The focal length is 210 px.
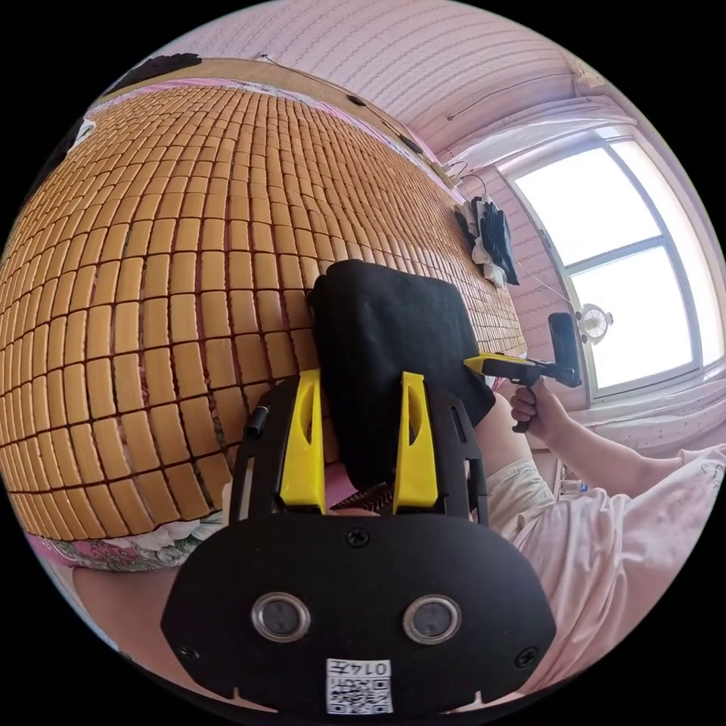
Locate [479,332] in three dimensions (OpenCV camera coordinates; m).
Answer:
(0.279, -0.095, 0.474)

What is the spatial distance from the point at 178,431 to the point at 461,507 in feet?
0.531

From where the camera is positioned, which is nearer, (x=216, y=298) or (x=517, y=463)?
(x=216, y=298)

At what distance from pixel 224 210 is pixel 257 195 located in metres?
0.051

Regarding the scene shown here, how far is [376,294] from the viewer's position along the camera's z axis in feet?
0.513

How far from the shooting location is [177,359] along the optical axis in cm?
11.2

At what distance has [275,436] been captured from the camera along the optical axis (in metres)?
0.079

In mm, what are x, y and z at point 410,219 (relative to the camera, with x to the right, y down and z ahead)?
(96, -328, 388)

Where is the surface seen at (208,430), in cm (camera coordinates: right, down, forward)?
(-10.7, 4.0, 11.8)

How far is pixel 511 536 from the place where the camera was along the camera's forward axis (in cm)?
17.6

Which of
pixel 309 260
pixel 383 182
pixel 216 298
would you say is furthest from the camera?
pixel 383 182

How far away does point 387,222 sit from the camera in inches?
12.78

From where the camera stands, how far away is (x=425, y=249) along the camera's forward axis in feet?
1.266

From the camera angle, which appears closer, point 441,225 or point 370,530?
point 370,530

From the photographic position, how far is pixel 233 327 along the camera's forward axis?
142 millimetres

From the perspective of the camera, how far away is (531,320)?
1.267 meters

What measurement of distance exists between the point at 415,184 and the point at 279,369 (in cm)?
70.4

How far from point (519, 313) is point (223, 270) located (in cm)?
177.4

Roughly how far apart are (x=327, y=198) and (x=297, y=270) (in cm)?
16.1

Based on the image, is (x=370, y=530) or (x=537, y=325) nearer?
(x=370, y=530)

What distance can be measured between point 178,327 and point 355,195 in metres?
0.335

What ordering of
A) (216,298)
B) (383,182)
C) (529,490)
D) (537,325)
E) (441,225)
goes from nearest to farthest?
(216,298) < (529,490) < (383,182) < (441,225) < (537,325)

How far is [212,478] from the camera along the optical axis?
11.1cm
